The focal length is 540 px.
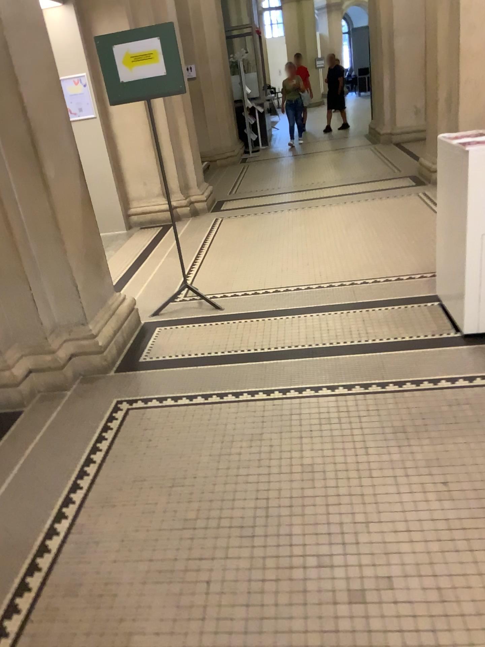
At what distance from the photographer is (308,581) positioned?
1653 millimetres

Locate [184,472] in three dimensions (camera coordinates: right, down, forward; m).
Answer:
(-0.24, 0.65, 2.22)

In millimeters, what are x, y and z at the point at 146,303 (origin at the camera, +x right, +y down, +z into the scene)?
(-722, -100, 4078)

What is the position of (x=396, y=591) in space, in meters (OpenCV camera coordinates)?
(0.46, 0.81, 1.57)

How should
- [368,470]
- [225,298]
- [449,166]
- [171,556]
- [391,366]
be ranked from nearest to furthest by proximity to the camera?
1. [171,556]
2. [368,470]
3. [391,366]
4. [449,166]
5. [225,298]

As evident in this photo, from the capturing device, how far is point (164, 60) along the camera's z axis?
330cm

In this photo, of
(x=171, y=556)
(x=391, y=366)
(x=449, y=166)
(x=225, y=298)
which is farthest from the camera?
(x=225, y=298)

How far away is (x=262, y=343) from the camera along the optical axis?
3.17 m

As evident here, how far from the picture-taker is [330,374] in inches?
107

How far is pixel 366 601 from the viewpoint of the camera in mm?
1560

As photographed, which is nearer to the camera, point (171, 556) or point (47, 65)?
point (171, 556)

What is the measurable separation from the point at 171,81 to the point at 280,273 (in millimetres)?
1616

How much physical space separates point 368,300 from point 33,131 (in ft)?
7.28

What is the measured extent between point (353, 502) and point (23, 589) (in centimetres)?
117

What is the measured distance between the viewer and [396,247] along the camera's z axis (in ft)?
14.1

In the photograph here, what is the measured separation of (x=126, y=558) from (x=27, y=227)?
178cm

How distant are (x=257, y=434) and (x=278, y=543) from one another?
63 centimetres

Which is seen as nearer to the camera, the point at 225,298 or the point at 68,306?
the point at 68,306

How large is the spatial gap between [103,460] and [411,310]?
2.00 meters

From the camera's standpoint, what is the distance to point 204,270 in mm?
4531

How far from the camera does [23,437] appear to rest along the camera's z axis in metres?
2.64

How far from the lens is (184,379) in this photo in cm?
295

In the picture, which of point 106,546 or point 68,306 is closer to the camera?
point 106,546
